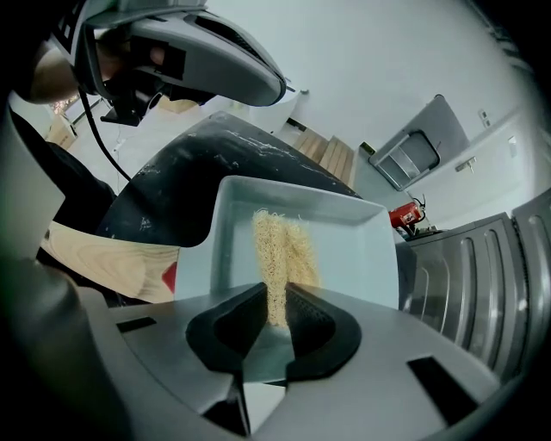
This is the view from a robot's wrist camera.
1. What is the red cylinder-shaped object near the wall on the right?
Probably a fire extinguisher
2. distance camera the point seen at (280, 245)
About 11.2 centimetres.
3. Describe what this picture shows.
A gripper with black fingertips reaches into a pale blue-green tray holding a tan, fibrous block, with another gray device at the upper left and a white-walled room around it.
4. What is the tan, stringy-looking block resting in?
A pale blue-green tray
